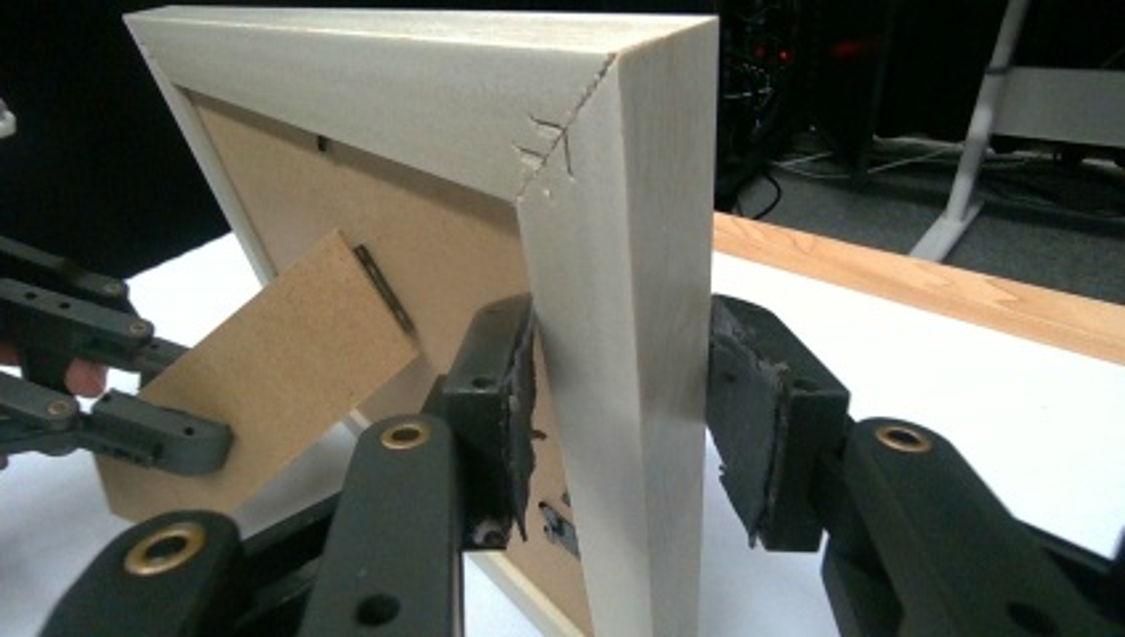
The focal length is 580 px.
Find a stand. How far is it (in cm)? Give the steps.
Position in the image: (266, 370)
Edge pixels: (201, 339), (299, 455)
Span in the image = √((299 − 201)² + (455 − 339)²) = 152 px
Actual span ≈ 5.2 cm
Distance from the camera = focal length × actual span ÷ span in the image = 580 × 5.2 ÷ 152 = 19.8 cm
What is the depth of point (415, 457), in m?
0.064
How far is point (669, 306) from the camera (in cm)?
8.4
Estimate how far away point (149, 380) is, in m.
0.219
